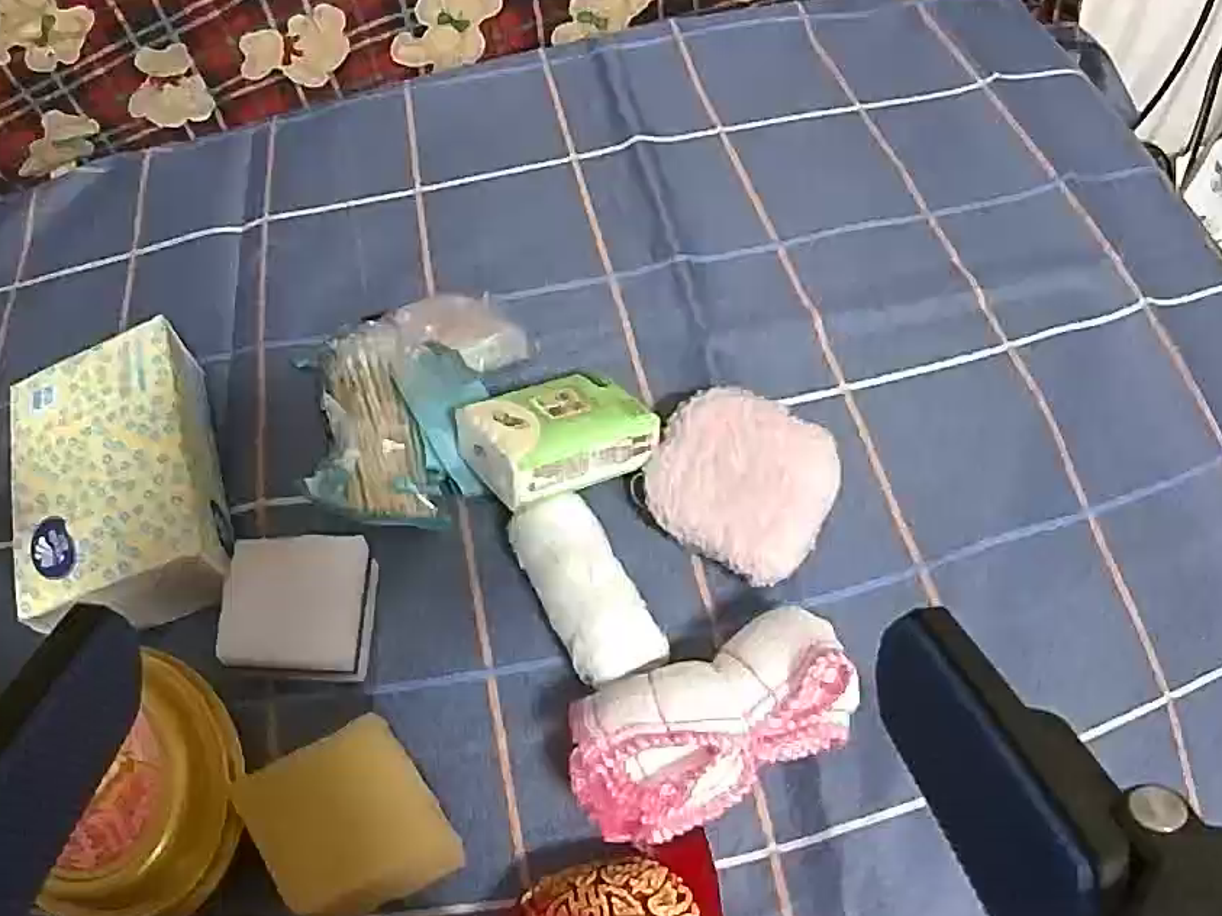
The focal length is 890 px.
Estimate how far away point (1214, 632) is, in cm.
28.3
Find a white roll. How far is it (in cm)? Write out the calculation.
Pixel: (589, 597)
Edges: (545, 611), (623, 568)
Span in pixels = sqrt((623 - 545)^2 + (611 - 568)^2) = 89 px
Physical span ≈ 3.4 cm
Distance from the camera = focal length * physical span / span in pixels = 890 * 3.4 / 89 = 34.0 cm
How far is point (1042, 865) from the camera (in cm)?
6.5
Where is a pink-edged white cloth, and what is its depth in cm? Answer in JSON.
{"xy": [670, 748], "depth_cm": 26.9}
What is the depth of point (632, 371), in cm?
41.1
